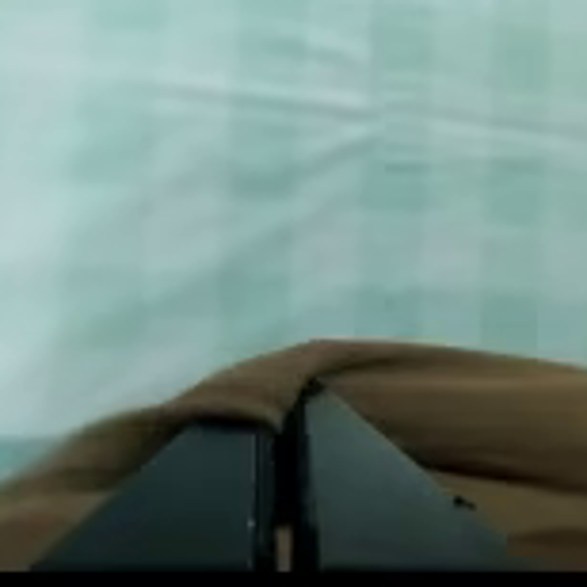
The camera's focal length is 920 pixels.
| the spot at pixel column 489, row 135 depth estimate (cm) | 52 |
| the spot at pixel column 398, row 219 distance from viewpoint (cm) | 49 |
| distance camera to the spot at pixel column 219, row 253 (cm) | 46 |
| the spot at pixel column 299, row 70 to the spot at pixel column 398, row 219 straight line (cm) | 10 |
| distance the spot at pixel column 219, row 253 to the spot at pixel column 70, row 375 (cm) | 9 |
